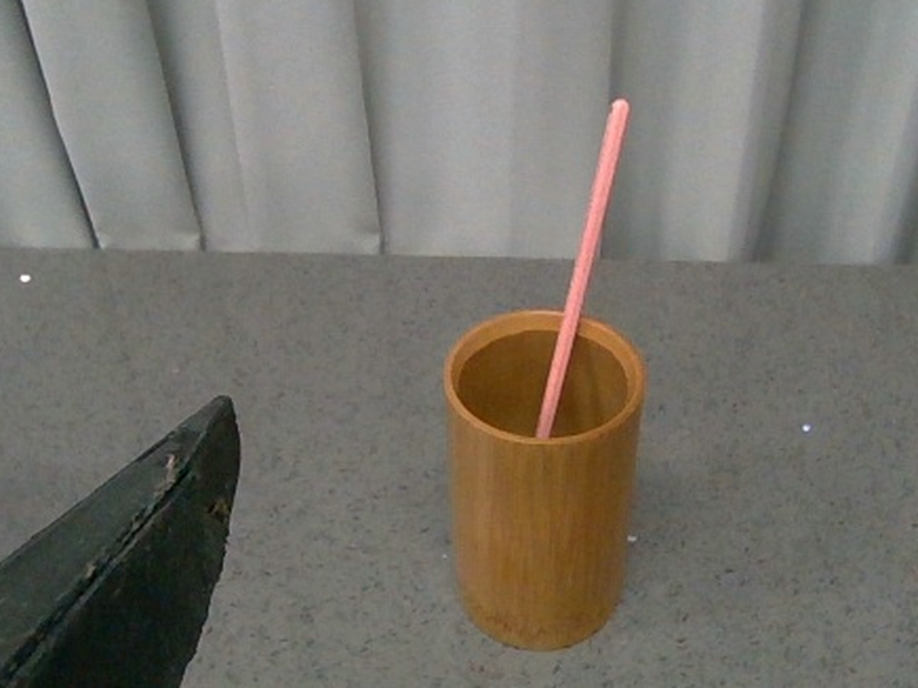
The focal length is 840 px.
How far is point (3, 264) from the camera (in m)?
0.64
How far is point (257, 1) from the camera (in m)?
0.54
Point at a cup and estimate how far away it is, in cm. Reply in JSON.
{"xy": [542, 506], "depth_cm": 32.4}
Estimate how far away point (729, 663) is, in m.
0.37
